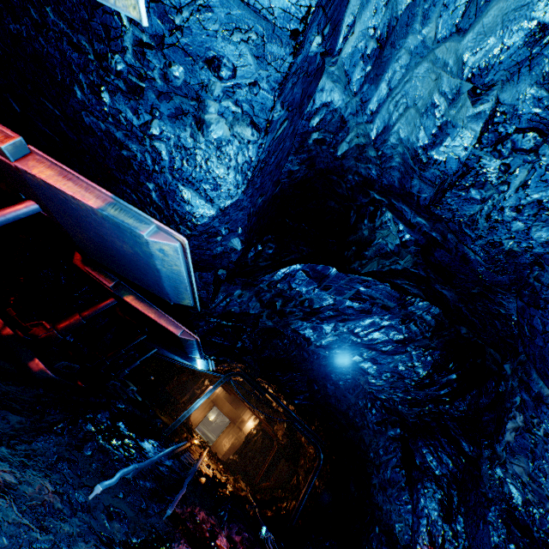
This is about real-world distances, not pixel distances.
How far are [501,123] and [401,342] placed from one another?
2.98 meters

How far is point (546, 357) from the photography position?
7.65 ft

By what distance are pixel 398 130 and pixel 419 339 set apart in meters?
2.90

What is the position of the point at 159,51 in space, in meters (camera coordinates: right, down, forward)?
(-0.62, -1.21, 1.49)

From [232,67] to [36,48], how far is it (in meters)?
1.41

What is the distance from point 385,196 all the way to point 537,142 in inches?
65.9

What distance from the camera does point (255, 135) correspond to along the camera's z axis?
6.15 ft

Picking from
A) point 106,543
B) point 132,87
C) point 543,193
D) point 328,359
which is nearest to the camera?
point 132,87

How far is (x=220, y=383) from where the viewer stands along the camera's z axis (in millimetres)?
11180

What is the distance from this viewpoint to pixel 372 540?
679cm

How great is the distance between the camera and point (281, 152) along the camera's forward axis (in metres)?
2.49

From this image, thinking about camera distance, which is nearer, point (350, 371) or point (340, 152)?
point (340, 152)

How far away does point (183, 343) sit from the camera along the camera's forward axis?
5.49m

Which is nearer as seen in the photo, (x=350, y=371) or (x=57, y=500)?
(x=57, y=500)

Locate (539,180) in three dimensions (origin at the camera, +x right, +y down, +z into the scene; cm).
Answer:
(194, -69, 200)

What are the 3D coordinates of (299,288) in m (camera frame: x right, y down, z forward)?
(0.40, 0.23, 4.38)

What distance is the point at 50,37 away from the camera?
1.68 metres

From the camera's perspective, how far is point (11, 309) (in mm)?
5297

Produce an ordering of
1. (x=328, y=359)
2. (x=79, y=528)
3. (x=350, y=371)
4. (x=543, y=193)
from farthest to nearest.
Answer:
(x=328, y=359)
(x=350, y=371)
(x=79, y=528)
(x=543, y=193)

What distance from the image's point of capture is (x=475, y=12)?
1623 millimetres

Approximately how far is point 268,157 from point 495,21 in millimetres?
1595

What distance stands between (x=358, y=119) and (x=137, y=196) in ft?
7.30

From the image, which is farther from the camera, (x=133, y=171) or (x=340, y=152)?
(x=340, y=152)
